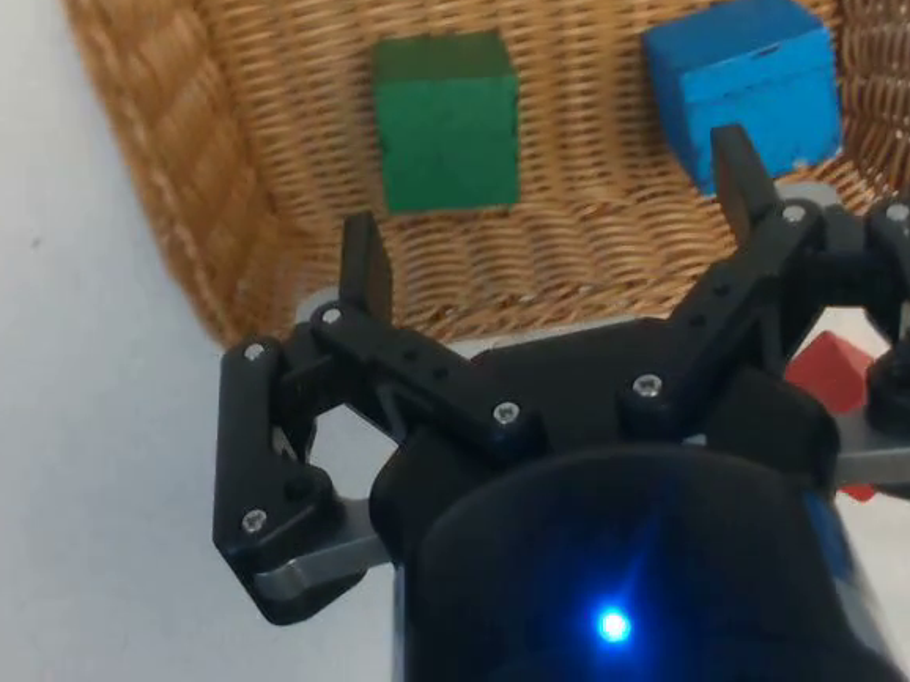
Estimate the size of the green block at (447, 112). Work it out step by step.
True span ~ 6.6 cm
Edges: (442, 36), (454, 208)
Span in pixels = sqrt((454 - 442)**2 + (208 - 36)**2) = 172 px
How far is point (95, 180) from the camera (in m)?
0.413
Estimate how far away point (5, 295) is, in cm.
44.5
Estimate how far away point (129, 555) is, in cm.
53.6
